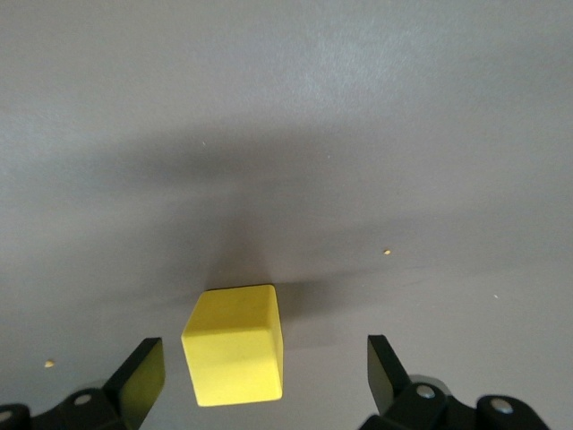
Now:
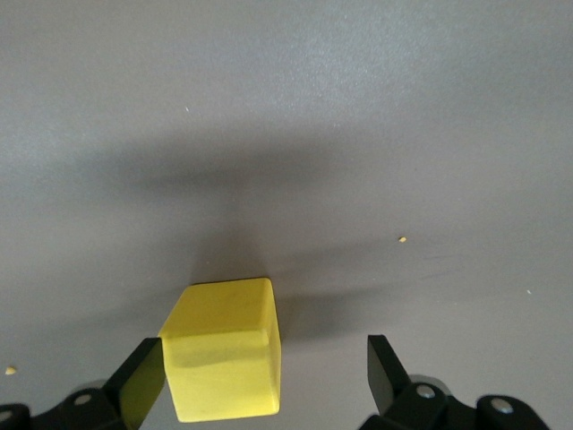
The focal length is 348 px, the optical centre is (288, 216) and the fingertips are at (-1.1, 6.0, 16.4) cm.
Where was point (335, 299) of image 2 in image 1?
[330, 301]
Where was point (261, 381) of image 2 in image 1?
[267, 372]
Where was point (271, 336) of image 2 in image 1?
[275, 334]
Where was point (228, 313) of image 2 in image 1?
[239, 315]
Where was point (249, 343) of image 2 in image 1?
[257, 341]
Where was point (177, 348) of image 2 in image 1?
[197, 344]
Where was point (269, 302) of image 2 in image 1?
[273, 305]
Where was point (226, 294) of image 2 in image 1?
[237, 299]
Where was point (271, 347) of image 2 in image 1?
[276, 343]
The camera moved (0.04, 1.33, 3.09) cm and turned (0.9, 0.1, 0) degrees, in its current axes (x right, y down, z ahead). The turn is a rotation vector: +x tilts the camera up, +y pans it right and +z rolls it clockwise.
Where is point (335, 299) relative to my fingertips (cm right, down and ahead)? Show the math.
Same point in image 1: (330, 301)
Lens distortion: small
Corrected for the turn = (330, 301) rotated by (-0.9, -0.1, 0) degrees = (330, 307)
Parallax in y = 307 - 299 = 8 px, too small to triangulate
Estimated depth ~ 20.0 cm
Right of the camera = (x - centre x) * depth / focal length = (335 - 288) * 20.0 / 348 = 2.7 cm
Down from the camera = (y - centre y) * depth / focal length = (299 - 216) * 20.0 / 348 = 4.8 cm
Offset = (right, down, depth) - fingertips = (2.7, 4.8, 20.0) - (-1.1, 6.0, 16.4) = (3.8, -1.2, 3.6) cm
Between the fingers? no
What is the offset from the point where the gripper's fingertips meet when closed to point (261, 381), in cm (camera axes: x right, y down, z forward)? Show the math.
Same point in image 1: (267, 372)
Lens distortion: small
Corrected for the turn = (267, 372) rotated by (-0.9, -0.1, 0) degrees = (266, 379)
Parallax in x = 266 - 261 = 5 px, too small to triangulate
Estimated depth ~ 15.6 cm
Right of the camera = (x - centre x) * depth / focal length = (261 - 288) * 15.6 / 348 = -1.2 cm
Down from the camera = (y - centre y) * depth / focal length = (381 - 216) * 15.6 / 348 = 7.4 cm
Offset = (right, down, depth) - fingertips = (-1.2, 7.4, 15.6) - (-1.1, 6.0, 16.4) = (-0.1, 1.4, -0.8) cm
Between the fingers? maybe
